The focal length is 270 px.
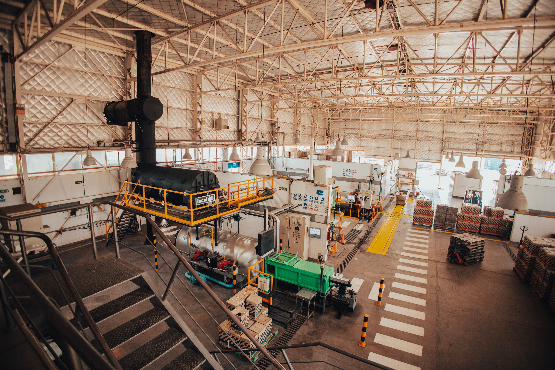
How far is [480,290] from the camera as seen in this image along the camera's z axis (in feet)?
36.6

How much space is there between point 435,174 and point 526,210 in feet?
146

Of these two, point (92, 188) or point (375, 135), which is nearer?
point (92, 188)

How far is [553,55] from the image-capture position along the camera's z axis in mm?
12641

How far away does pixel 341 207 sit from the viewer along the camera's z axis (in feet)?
72.3

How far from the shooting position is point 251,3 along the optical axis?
371 inches

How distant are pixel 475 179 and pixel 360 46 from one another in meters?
16.5

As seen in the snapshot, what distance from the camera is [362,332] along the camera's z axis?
7.87m

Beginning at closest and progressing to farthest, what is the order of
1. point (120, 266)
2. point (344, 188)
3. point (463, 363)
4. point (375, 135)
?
point (120, 266), point (463, 363), point (344, 188), point (375, 135)

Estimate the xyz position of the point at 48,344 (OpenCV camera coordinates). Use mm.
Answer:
(-1737, 1213, 2049)

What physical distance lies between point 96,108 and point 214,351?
1466 cm

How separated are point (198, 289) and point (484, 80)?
23.1 m

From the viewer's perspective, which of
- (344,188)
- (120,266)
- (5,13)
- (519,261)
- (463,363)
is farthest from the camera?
(344,188)

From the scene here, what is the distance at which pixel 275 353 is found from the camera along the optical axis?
7.62 meters

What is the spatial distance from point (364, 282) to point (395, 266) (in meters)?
2.54

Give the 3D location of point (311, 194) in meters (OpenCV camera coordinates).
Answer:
(1.63, 0.44, 13.01)

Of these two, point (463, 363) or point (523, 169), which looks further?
point (523, 169)

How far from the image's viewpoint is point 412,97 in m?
23.6

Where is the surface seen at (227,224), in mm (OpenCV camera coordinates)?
(-2601, 2088, 14172)

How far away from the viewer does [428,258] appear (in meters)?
14.0

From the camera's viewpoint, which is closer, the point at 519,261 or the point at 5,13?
the point at 5,13

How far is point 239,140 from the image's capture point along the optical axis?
23.4 meters

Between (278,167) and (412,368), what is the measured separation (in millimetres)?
22217
